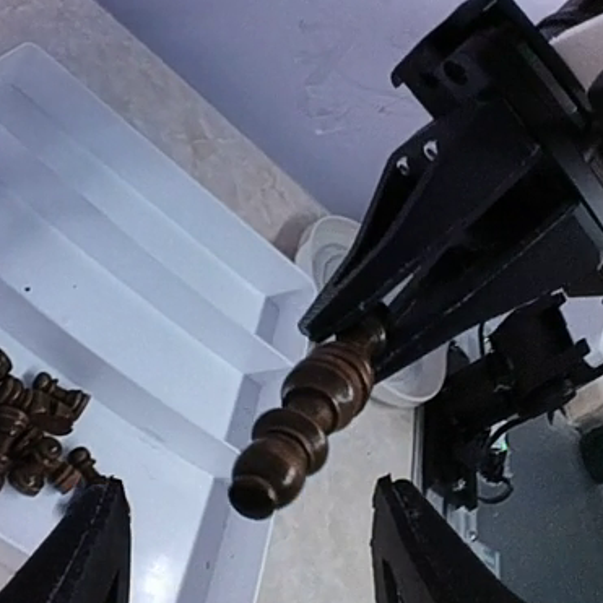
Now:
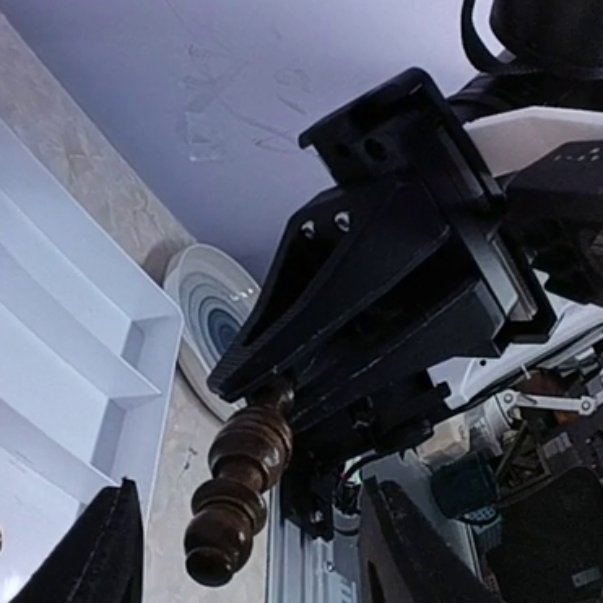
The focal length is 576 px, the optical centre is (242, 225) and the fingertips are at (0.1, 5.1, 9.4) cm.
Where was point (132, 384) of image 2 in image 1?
[266, 359]
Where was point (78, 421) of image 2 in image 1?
[212, 398]
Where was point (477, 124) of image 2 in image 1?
[562, 37]
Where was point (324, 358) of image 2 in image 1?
[424, 299]
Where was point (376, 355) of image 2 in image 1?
[470, 288]
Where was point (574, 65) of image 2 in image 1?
out of view
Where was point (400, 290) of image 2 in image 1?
[494, 218]
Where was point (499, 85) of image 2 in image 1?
[594, 2]
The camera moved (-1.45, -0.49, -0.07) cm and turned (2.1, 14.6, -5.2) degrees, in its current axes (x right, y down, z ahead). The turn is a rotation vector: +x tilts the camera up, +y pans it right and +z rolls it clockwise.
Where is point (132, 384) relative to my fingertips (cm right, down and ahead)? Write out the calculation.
Match in image 1: (266, 359)
Lens distortion: too large to triangulate
Depth ≈ 33.8 cm
Right of the camera ≈ -6.7 cm
Down from the camera ≈ 9.7 cm
Offset = (right, down, depth) − fingertips = (-6.7, 9.7, 33.8) − (0.1, 5.1, 9.4) = (-6.8, 4.6, 24.4) cm
Between the fingers? no
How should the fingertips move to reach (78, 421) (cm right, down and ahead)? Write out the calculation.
Match in image 1: (212, 398)
Lens distortion: too large to triangulate
Depth ≈ 31.0 cm
Right of the camera ≈ -9.4 cm
Down from the camera ≈ 11.3 cm
Offset = (right, down, depth) − fingertips = (-9.4, 11.3, 31.0) − (0.1, 5.1, 9.4) = (-9.5, 6.2, 21.6) cm
Between the fingers? no
